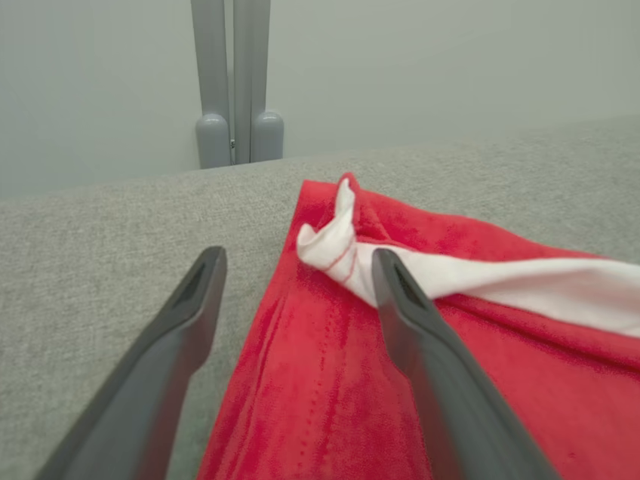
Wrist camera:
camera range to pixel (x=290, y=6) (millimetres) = 369
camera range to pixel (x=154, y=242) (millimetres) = 130
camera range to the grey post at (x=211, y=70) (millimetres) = 390
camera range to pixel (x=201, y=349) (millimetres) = 82
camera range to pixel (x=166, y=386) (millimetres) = 65
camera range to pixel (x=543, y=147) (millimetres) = 237
